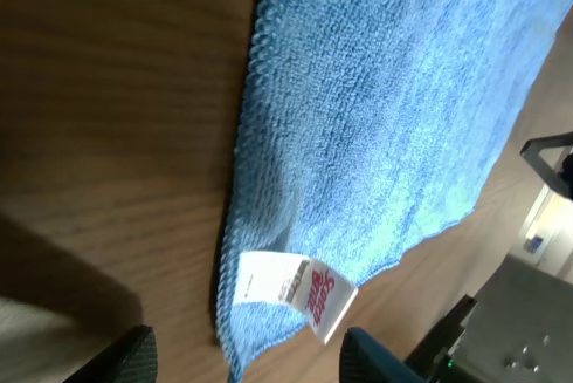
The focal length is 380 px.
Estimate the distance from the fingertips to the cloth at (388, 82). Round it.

The cloth lies roughly 10 centimeters from the fingertips.

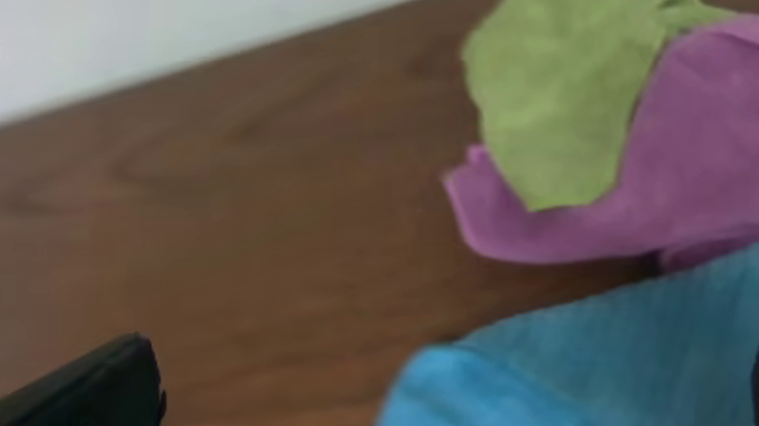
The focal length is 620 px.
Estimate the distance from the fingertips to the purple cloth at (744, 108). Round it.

The purple cloth lies roughly 27 centimeters from the fingertips.

